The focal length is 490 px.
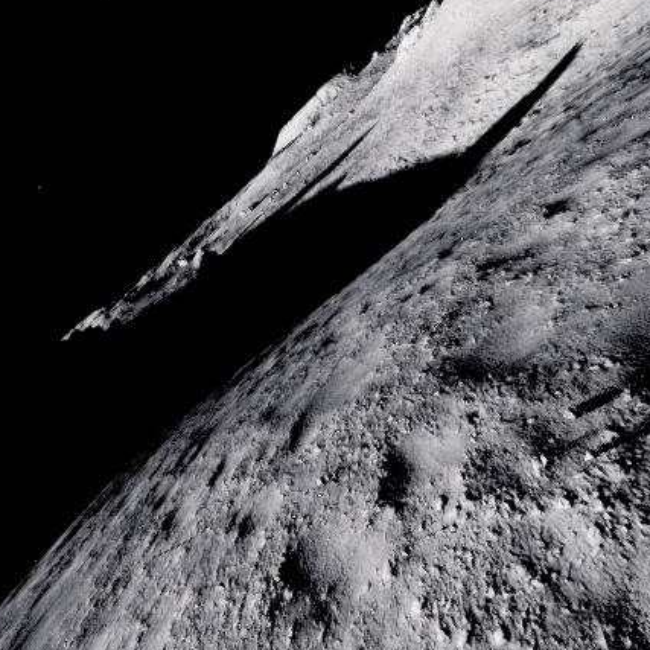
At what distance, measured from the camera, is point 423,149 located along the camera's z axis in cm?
4142

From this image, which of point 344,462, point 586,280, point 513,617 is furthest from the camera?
point 344,462

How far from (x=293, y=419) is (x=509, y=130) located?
26487mm

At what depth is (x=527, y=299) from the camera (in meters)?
4.78

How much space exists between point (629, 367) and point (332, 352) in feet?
18.6

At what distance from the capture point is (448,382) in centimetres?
449

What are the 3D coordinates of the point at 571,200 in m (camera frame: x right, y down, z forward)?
(2.89, -1.52, 6.03)

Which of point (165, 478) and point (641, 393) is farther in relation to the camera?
point (165, 478)

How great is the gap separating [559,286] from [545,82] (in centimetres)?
2982

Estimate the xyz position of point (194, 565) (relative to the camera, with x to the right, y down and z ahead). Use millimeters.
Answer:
(-1436, 2538, 5431)

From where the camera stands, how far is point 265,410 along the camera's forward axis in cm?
827

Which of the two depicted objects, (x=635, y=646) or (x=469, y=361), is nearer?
(x=635, y=646)

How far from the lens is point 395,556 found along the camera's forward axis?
3375mm

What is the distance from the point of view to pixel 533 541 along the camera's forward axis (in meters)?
2.76

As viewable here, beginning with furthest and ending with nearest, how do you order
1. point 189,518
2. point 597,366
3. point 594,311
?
1. point 189,518
2. point 594,311
3. point 597,366

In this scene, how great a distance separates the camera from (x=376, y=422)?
484 cm

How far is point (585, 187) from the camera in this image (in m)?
6.01

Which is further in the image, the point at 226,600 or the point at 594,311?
the point at 226,600

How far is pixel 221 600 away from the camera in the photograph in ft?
14.5

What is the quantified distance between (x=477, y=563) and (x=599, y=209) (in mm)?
3976

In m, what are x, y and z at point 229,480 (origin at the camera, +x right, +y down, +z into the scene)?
(-1.32, 2.04, 6.72)

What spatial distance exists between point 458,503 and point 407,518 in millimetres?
416

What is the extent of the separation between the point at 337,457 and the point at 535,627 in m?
2.57
